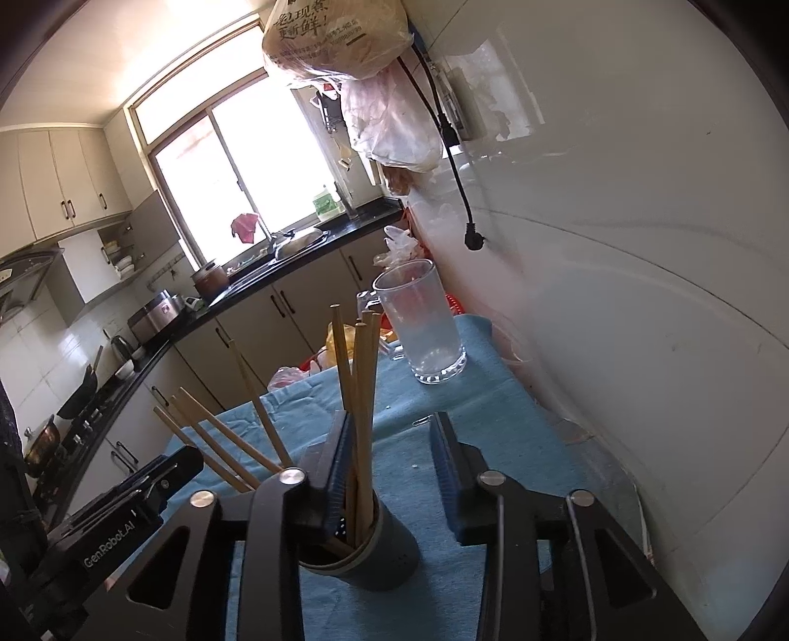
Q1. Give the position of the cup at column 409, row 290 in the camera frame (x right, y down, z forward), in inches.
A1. (0.9, -2.3, 13.4)

